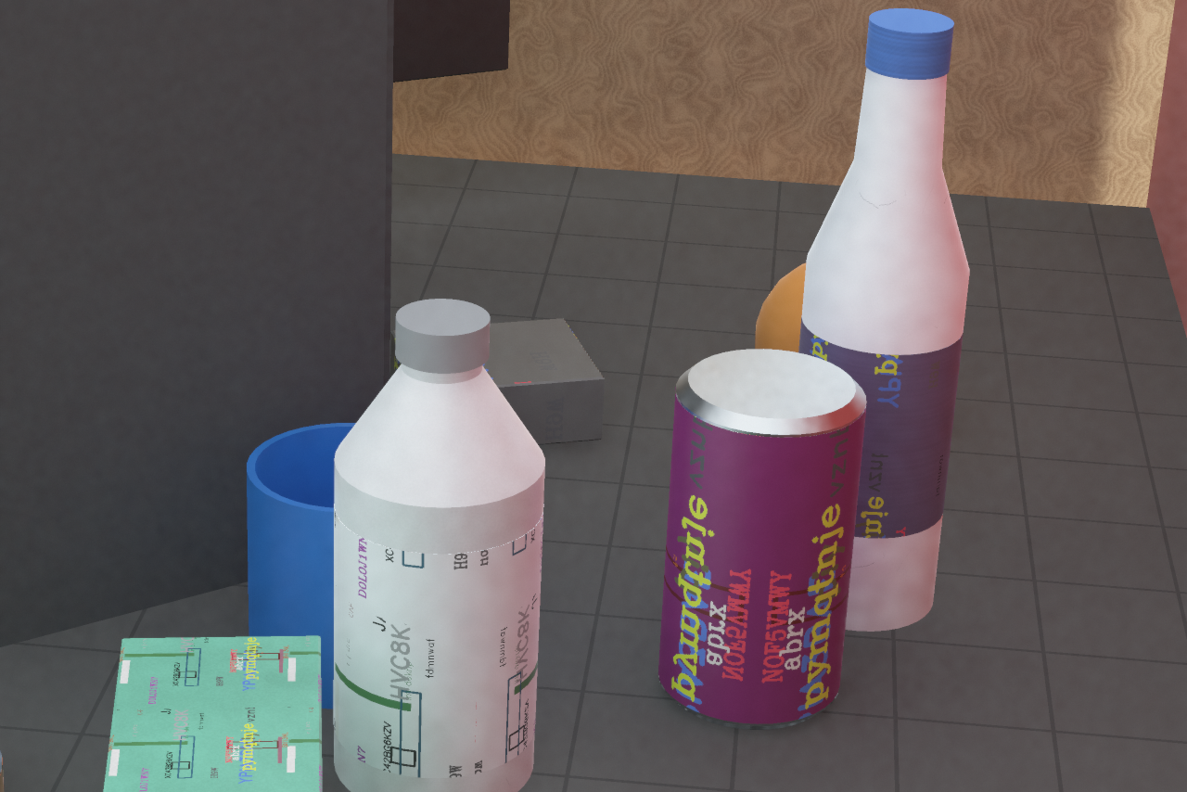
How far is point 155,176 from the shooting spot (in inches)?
36.25

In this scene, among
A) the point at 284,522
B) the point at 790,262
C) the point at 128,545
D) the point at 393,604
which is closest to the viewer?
the point at 393,604

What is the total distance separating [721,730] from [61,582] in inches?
9.76

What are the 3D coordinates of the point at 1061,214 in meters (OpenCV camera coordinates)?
(0.253, -0.098, 1.417)

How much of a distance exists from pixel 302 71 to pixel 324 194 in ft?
0.161

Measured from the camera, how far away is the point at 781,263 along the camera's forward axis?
4.377ft

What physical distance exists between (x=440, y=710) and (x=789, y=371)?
0.173 m

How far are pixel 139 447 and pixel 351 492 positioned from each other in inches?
6.04

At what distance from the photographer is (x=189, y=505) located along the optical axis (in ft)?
3.220

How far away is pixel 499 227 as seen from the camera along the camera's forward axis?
136.3 centimetres

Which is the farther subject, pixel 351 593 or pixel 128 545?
pixel 128 545

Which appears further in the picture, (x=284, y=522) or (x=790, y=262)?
(x=790, y=262)

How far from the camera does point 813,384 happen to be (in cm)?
90.4

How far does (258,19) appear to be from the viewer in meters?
0.920

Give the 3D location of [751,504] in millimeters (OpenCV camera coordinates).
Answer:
(54, 37, 887)

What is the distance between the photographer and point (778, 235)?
1.371 m

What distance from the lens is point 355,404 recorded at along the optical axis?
1007mm

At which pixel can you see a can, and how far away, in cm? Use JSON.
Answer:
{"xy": [759, 537], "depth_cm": 89.2}
